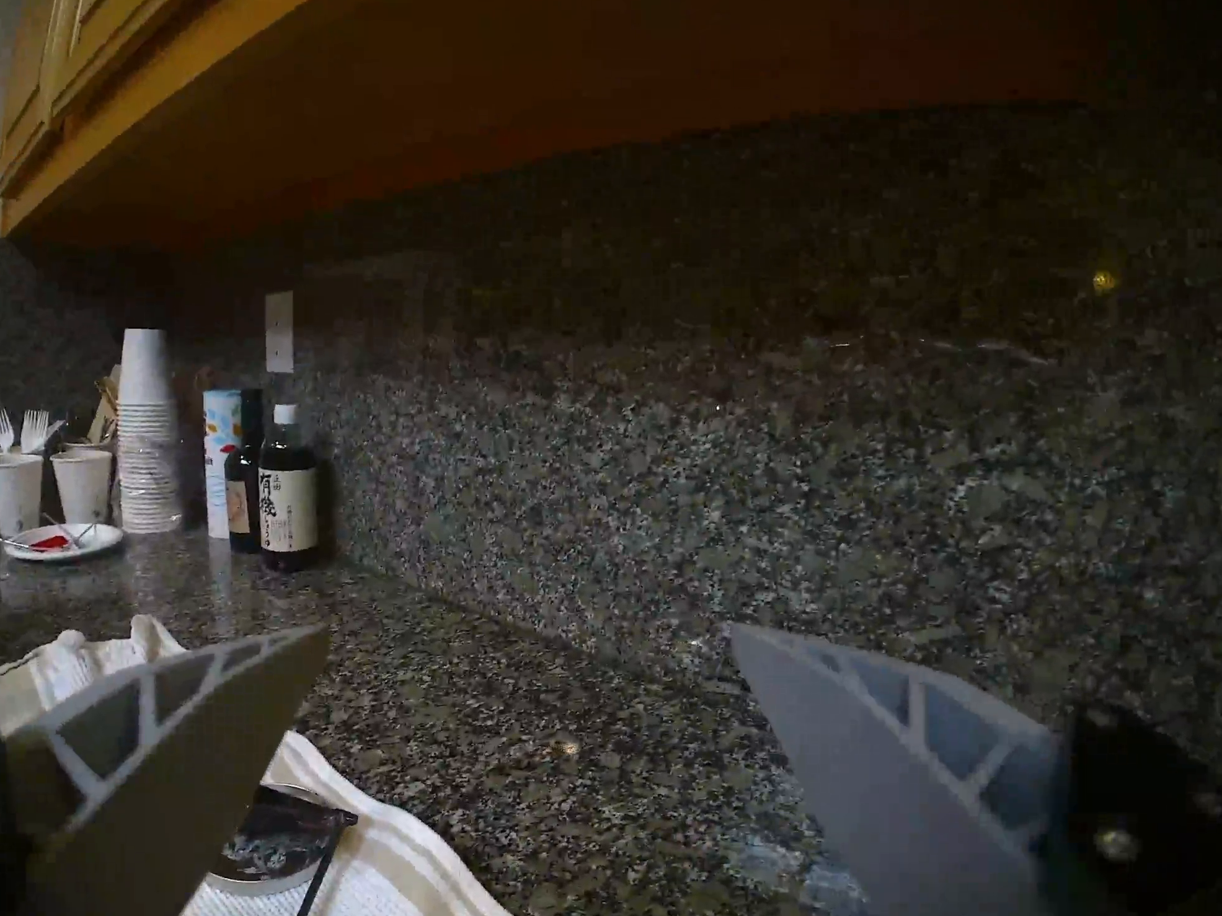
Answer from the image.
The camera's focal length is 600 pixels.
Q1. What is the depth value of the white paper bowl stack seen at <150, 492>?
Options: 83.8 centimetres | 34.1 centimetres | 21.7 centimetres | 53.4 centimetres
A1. 83.8 centimetres

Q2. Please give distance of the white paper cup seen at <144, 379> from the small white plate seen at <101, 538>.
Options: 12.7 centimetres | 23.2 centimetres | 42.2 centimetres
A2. 23.2 centimetres

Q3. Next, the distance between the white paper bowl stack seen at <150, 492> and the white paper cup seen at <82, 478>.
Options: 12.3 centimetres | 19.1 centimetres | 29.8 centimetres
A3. 12.3 centimetres

